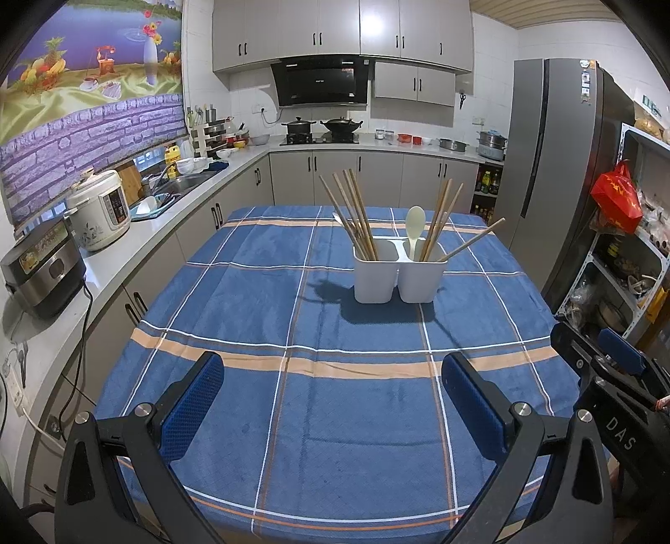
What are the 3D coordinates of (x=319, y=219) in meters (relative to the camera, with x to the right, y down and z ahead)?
(-0.041, -0.165, 0.705)

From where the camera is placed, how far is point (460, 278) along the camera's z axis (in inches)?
19.54

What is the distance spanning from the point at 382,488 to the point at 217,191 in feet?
4.627

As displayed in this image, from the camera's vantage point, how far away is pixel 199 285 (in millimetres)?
478

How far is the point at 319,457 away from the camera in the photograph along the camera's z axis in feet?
0.793

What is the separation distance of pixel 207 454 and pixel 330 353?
0.224 meters

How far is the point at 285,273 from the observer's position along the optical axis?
1.669 ft

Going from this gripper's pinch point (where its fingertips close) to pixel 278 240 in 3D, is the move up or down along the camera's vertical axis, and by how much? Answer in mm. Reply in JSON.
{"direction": "up", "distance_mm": 128}

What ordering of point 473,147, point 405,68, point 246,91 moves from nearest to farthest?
point 405,68 < point 246,91 < point 473,147

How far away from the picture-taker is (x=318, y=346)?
1.220 feet

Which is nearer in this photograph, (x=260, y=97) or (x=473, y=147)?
(x=260, y=97)

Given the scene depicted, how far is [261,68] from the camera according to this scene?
6.354 feet

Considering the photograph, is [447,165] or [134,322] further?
[447,165]

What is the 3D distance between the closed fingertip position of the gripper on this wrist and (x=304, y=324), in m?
0.282

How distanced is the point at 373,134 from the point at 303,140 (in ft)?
2.486

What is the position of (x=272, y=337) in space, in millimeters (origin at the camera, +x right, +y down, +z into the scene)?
(-94, 91, 382)

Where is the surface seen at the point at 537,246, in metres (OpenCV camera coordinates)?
(1.370, -0.220, 1.320)

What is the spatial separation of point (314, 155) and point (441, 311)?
6.688 ft

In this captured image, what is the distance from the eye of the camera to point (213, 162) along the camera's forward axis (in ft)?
4.725

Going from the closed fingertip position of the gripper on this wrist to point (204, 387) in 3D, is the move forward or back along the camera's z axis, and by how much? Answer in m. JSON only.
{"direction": "back", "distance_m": 0.040}

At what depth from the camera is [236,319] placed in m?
0.409

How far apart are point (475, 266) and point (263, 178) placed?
191.3 cm

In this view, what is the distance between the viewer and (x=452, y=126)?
7.332 ft

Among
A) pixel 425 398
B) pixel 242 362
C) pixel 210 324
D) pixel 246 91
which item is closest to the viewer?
pixel 425 398

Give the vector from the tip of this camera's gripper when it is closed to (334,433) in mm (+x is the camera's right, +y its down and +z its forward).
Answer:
(1, 148, 135)

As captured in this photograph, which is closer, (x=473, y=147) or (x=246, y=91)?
(x=246, y=91)

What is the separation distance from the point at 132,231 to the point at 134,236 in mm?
78
